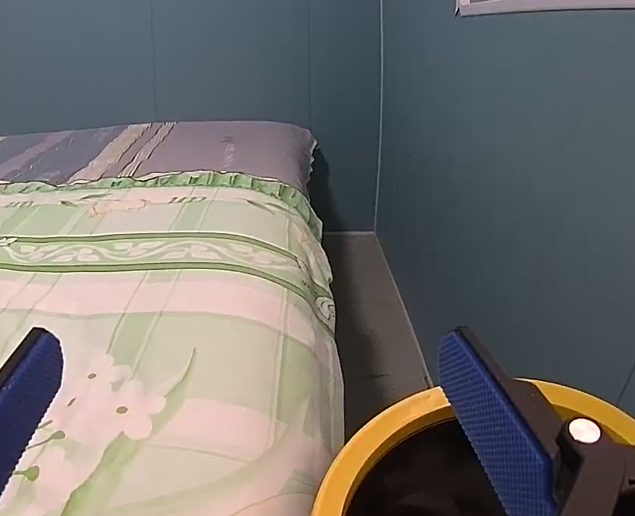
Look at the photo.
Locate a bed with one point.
<25, 251>
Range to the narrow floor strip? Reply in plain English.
Close to 56.0 in.
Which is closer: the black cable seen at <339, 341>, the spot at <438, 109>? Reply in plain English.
I don't see a black cable.
